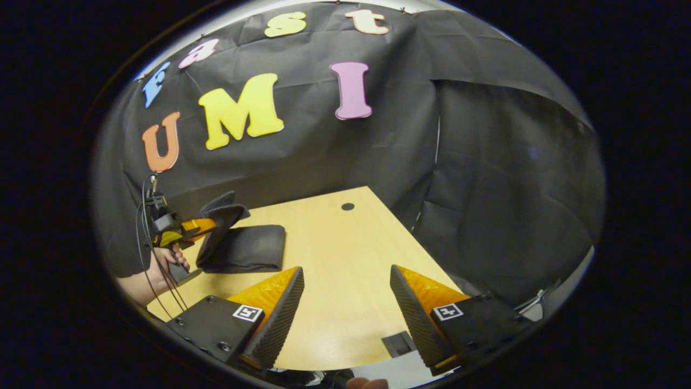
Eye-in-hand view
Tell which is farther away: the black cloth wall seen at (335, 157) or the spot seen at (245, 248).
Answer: The black cloth wall
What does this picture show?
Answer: A wide-angle view past two black and orange gripper fingers shows a light wooden table with dark fabric on it, a hand holding another gripper at the left, and colourful letters on a black cloth backdrop.
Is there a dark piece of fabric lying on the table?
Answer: Yes, there is.
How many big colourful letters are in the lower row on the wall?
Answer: There are three letters in the lower row.
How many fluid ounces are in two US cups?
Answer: 16 fluid ounces.
